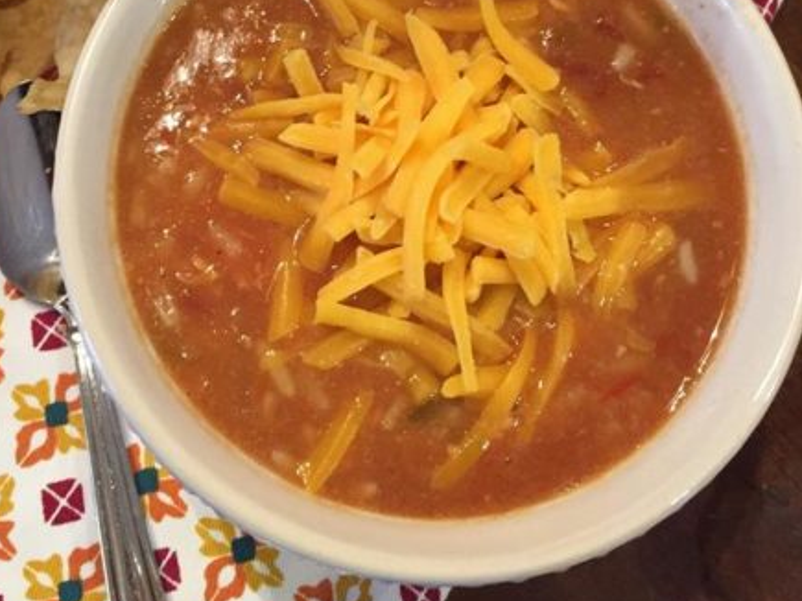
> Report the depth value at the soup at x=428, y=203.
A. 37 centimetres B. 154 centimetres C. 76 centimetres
A. 37 centimetres
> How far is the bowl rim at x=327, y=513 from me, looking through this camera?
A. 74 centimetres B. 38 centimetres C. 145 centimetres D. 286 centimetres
B. 38 centimetres
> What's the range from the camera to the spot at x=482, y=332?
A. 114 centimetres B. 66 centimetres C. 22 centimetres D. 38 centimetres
D. 38 centimetres
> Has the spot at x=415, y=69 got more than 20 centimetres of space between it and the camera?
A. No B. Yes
B. Yes
